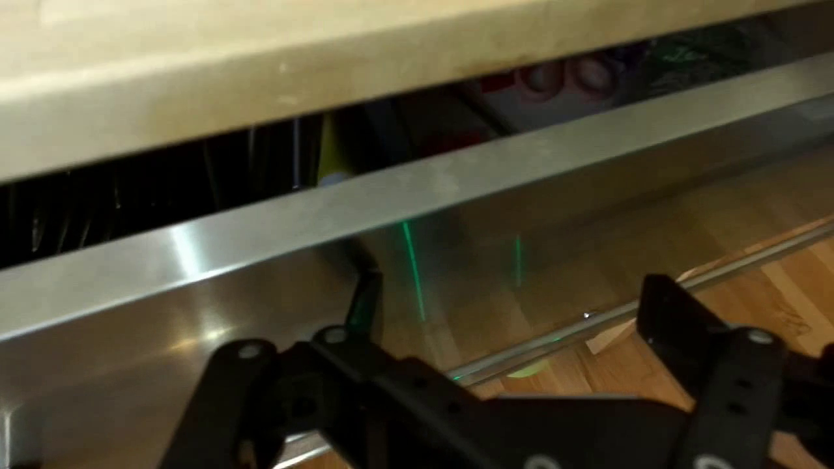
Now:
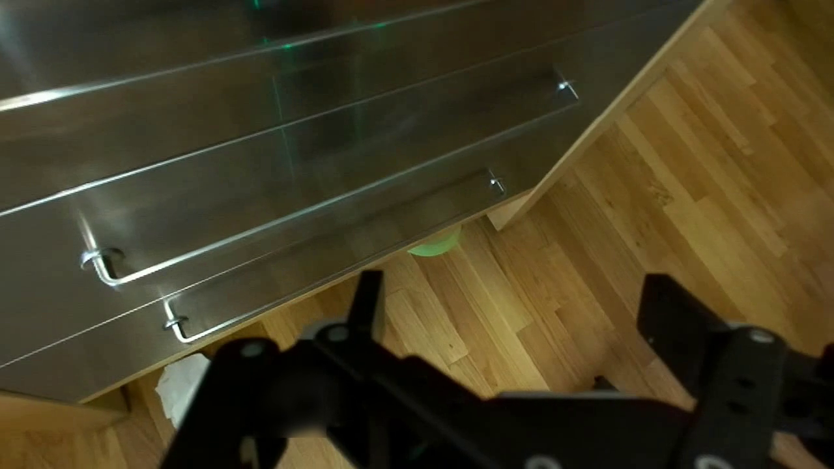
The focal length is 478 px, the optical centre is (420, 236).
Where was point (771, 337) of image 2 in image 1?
on the gripper
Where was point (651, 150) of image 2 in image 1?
[778, 269]
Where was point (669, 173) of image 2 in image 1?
[803, 298]
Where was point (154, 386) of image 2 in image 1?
out of view
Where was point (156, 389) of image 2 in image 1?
out of view
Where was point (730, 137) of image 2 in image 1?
out of view
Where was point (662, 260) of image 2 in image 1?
hidden
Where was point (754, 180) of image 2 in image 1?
out of view
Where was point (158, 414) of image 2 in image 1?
out of view
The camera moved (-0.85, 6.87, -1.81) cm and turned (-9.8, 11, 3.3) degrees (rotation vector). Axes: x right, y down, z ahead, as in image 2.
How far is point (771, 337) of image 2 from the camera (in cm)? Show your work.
Same point in image 1: it moves with the camera, so can't triangulate
Depth by eye ≈ 11.5 cm
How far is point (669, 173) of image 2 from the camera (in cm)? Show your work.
Same point in image 1: (803, 298)
Lens distortion: small
With the camera's turn undone = (803, 298) rotated by (9.8, -11, -3.3) degrees = (670, 196)
Disparity in y = 196 − 173 = 23 px
Pixels from centre = 196 − 236 = -40 px
Depth = (focal length × move down − pixels from centre × move ahead) / disparity = (478 × 6.87 − (-40) × (-1.81)) / 23 = (3283.86 − 72.4) / 23 = 3211.46 / 23 = 139.6 cm
